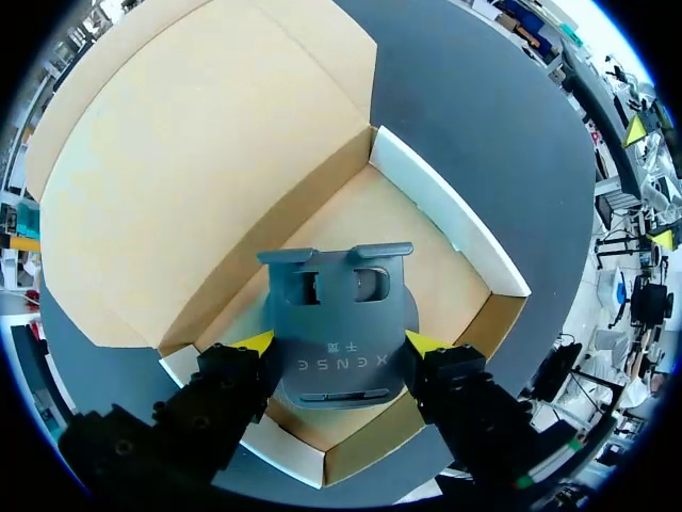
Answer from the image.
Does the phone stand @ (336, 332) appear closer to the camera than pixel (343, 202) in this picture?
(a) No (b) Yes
b
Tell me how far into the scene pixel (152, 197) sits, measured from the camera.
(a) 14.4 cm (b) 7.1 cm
b
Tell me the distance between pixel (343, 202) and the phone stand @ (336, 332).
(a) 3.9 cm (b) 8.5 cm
b
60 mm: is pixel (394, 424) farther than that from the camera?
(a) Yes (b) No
a
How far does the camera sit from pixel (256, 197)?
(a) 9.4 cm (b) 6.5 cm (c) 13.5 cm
a
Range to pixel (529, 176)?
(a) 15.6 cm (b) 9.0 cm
a
